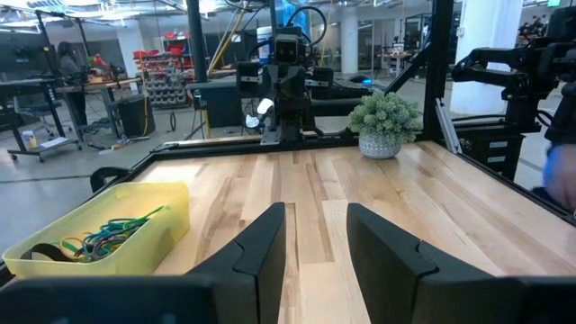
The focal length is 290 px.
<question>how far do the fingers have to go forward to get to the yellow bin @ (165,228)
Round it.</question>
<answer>17 cm</answer>
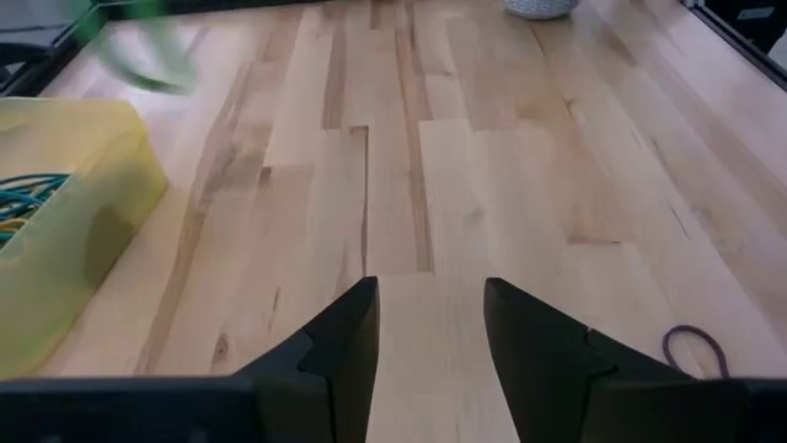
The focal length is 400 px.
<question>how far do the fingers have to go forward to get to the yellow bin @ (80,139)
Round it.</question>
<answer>21 cm</answer>
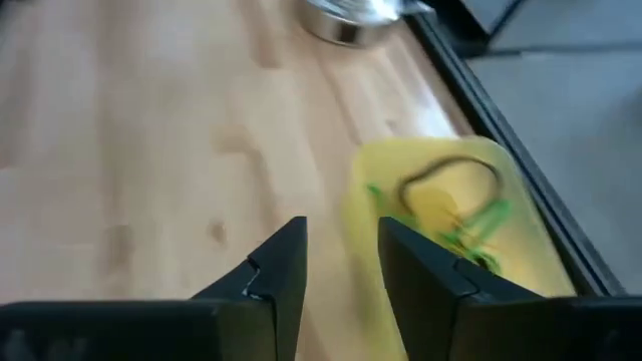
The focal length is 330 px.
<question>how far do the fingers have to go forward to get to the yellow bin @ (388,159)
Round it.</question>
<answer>14 cm</answer>
